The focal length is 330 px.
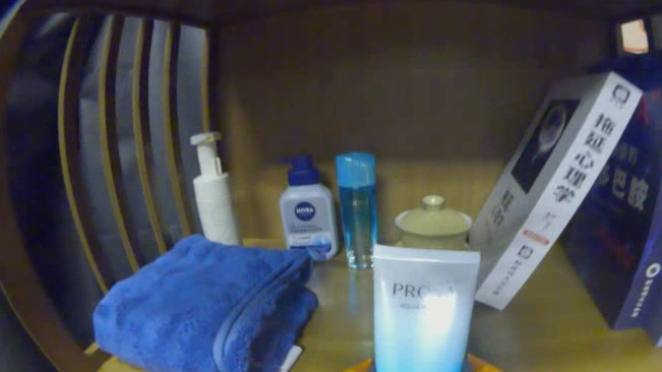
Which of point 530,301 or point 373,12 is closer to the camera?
point 530,301

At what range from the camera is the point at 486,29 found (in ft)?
1.09

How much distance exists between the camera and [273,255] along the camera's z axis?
28.0cm

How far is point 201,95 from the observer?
40.6cm

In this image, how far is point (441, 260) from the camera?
10.5 cm

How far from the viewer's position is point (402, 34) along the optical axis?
1.179 feet

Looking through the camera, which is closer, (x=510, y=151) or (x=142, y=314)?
(x=142, y=314)

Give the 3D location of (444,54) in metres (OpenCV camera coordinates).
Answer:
(0.121, -0.185, 0.353)

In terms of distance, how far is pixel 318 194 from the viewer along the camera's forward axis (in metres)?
0.36

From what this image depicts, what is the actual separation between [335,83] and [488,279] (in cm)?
30.6

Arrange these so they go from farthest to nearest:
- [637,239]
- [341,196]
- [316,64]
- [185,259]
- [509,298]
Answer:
1. [316,64]
2. [341,196]
3. [185,259]
4. [509,298]
5. [637,239]

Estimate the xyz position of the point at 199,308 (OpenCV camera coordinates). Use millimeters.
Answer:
(-95, 89, 203)

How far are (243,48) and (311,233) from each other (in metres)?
0.30

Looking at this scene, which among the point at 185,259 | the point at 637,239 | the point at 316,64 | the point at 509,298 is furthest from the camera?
the point at 316,64

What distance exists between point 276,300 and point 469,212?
0.905ft

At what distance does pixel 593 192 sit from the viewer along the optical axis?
0.25 m

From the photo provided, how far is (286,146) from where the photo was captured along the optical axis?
429 millimetres

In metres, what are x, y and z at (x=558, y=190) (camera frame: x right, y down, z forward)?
(0.164, -0.002, 0.203)

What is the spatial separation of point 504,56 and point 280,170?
0.32 meters

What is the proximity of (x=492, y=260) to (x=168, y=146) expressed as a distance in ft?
1.18

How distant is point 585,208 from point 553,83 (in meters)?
0.18

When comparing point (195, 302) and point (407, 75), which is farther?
point (407, 75)

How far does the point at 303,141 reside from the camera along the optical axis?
1.384ft
